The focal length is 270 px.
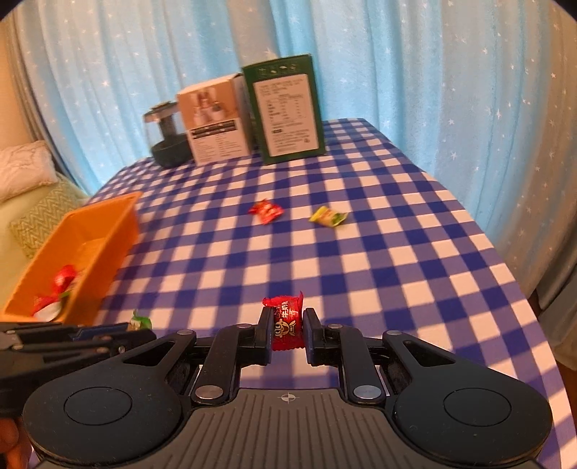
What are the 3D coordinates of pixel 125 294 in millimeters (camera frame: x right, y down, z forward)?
(-221, 61, 317)

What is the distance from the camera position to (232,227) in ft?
1.259

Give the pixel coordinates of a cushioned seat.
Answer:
(29, 194)

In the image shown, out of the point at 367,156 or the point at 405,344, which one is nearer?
the point at 405,344

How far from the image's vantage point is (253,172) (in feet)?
1.624

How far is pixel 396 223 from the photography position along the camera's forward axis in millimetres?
331

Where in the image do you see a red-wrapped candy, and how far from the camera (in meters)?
(287, 321), 0.137 meters

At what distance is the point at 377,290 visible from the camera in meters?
0.262

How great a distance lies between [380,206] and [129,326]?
1.104 feet

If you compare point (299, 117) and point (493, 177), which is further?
point (493, 177)

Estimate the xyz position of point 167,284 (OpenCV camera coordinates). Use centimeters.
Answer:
(-15.3, 4.3, 32.0)

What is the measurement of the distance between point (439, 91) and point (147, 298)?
85.2 centimetres

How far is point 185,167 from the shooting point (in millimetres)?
614

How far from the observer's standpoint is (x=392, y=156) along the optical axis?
46.1 centimetres

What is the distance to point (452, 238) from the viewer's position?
29.1cm

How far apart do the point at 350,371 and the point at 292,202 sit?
35.2 centimetres

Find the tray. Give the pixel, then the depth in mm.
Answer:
[119,223], 337 mm

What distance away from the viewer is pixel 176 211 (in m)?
0.445

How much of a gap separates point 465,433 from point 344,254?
0.273m

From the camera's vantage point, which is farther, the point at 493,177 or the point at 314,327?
the point at 493,177
